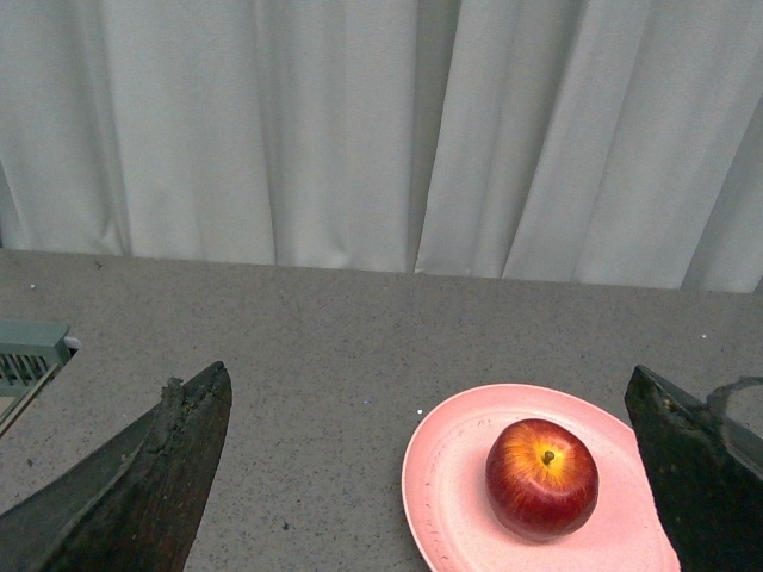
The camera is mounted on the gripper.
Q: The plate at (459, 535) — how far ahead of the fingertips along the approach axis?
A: About 5.5 inches
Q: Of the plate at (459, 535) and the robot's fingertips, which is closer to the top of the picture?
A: The robot's fingertips
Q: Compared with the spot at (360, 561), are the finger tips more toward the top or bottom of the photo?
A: Top
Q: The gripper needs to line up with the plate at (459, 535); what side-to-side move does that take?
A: Right: 2.0 inches
